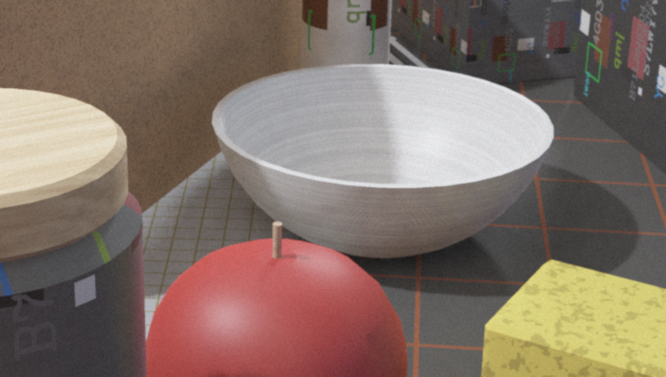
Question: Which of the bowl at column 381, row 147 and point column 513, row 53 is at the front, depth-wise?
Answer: The bowl at column 381, row 147.

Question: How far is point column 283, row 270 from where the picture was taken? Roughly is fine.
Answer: 39cm.

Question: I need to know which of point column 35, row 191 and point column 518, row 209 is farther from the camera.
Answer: Point column 518, row 209.

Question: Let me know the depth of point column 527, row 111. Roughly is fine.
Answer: 59cm.

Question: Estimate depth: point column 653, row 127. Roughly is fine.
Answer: 65cm.

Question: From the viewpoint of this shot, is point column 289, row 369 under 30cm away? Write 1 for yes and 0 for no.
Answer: 0

